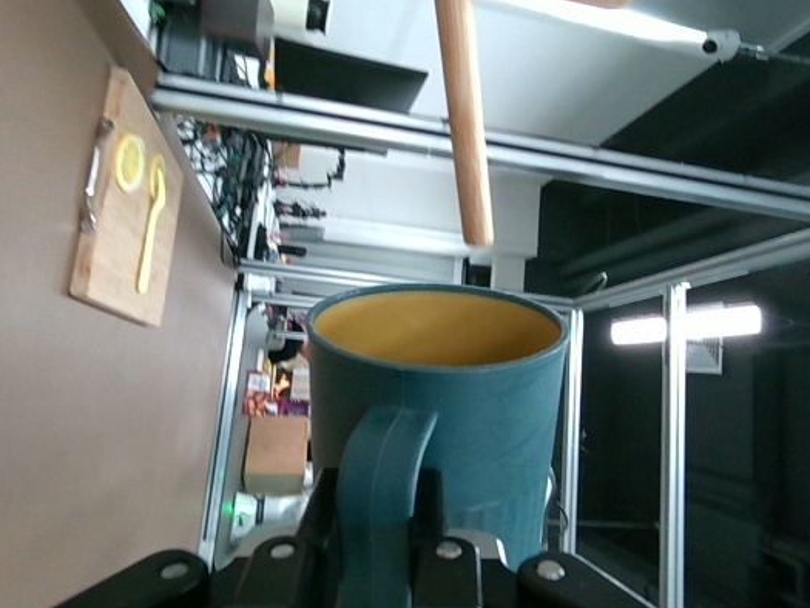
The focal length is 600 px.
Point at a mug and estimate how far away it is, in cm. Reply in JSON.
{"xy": [434, 377], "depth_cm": 14.4}
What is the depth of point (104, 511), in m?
0.78
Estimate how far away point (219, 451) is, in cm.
217.2
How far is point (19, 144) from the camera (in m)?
0.44
